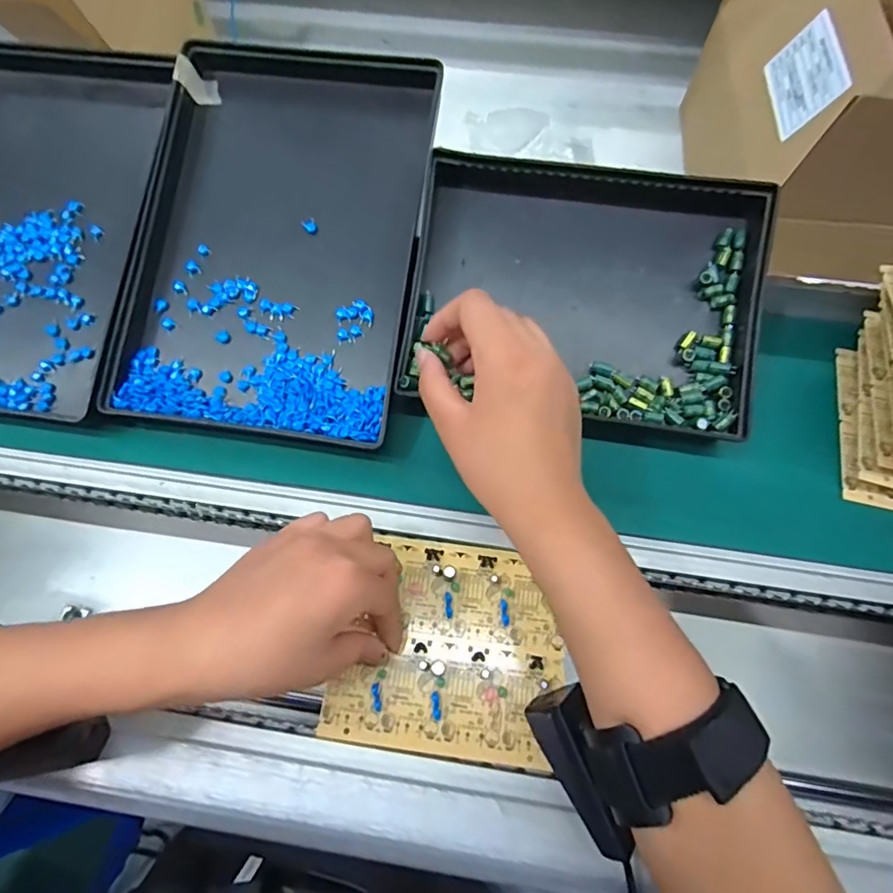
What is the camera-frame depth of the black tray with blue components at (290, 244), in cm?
37.2
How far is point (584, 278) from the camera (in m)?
0.336
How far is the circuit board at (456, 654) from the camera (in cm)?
31.8
